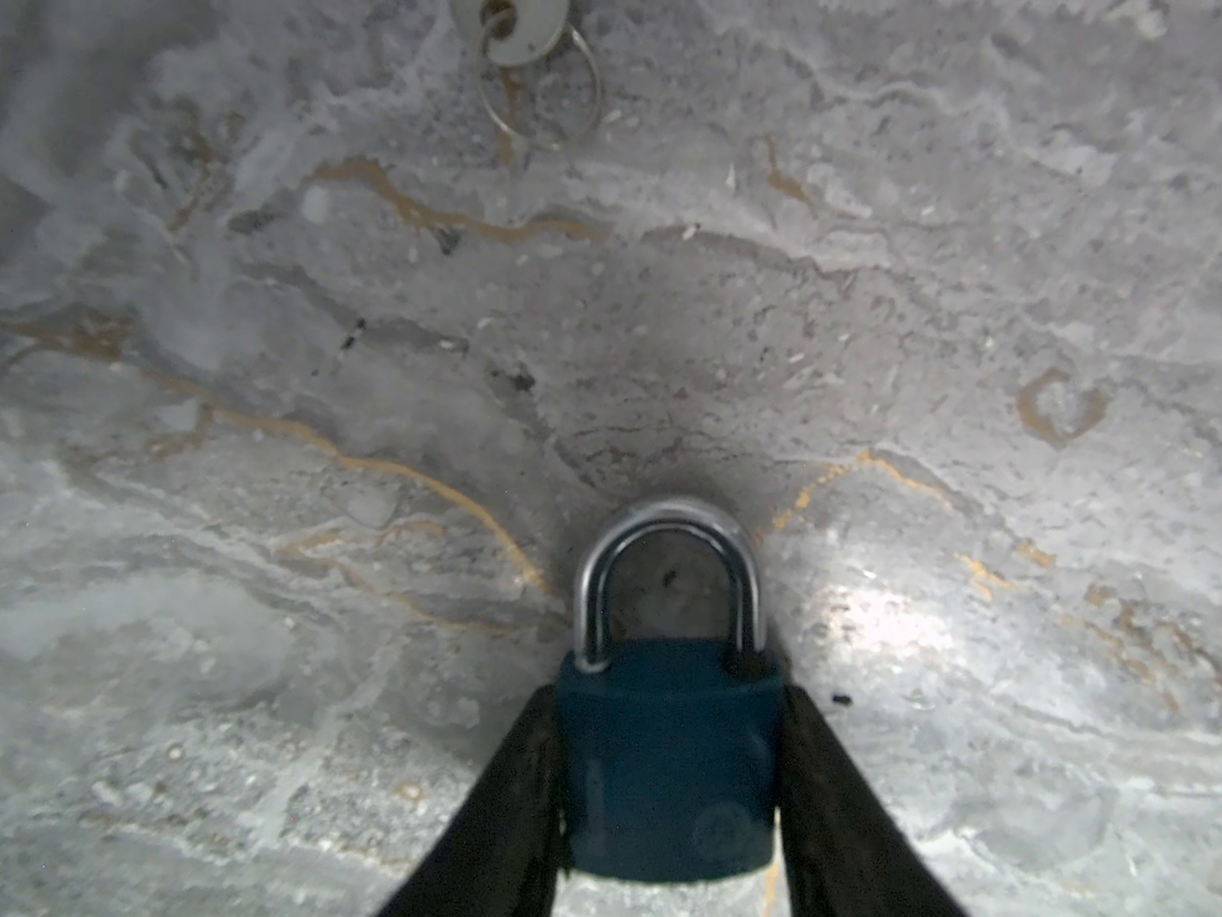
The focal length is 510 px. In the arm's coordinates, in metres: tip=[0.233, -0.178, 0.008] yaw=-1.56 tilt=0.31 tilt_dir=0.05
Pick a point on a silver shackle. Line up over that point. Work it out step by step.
Silver shackle: at (666, 556)
Spot straight below the gripper: (669, 725)
Gap right in the picture ≈ -0.001 m
Gap up in the picture ≈ 0.029 m
Picture right, in the arm's axes = (cos(yaw), sin(yaw)) = (cos(-1.56), sin(-1.56)) = (0.011, -1.000)
Picture up, in the arm's axes = (-sin(yaw), cos(yaw)) = (1.000, 0.011)
Move = gap right * picture right + gap up * picture up = -0.001 * (0.011, -1.000) + 0.029 * (1.000, 0.011) = (0.029, 0.001) m
Goal = tip + move = (0.233, -0.178) + (0.029, 0.001) = (0.262, -0.177) m
Length of the move = sqrt(0.029^2 + 0.001^2) = 0.029 m
Already lined up (within 0.02 m)? 0.029 >= 0.02, so no
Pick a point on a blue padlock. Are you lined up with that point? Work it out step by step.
Blue padlock: at (666, 762)
Spot straight below the gripper: (669, 725)
Gap right in the picture ≈ 0.000 m
Gap up in the picture ≈ 0.003 m
Picture right, in the arm's axes = (cos(yaw), sin(yaw)) = (cos(-1.56), sin(-1.56)) = (0.011, -1.000)
Picture up, in the arm's axes = (-sin(yaw), cos(yaw)) = (1.000, 0.011)
Move = gap right * picture right + gap up * picture up = 0.000 * (0.011, -1.000) + 0.003 * (1.000, 0.011) = (0.003, 0.000) m
Goal = tip + move = (0.233, -0.178) + (0.003, 0.000) = (0.236, -0.178) m
Length of the move = sqrt(0.003^2 + 0.000^2) = 0.003 m
Lined up (within 0.02 m)? 0.003 < 0.02, so yes
